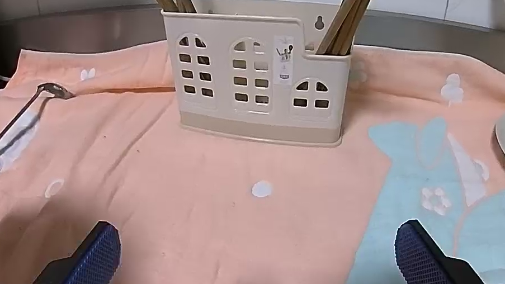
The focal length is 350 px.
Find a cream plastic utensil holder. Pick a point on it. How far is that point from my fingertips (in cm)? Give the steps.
Where the fingertips would meet: pixel (258, 222), depth ≈ 12.9 cm
Cream plastic utensil holder: pixel (248, 74), depth ≈ 34.0 cm
Forward = object depth − fingertip depth = 34.0 − 12.9 = 21.1 cm
Right of the fingertips ≈ -0.8 cm
Down from the fingertips ≈ -9.0 cm
Distance = √(forward² + right² + down²) = √(21.1² + (-0.8)² + (-9.0)²) = 23.0 cm
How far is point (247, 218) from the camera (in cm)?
29.4
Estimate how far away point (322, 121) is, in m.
0.358
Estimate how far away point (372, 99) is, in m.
0.445
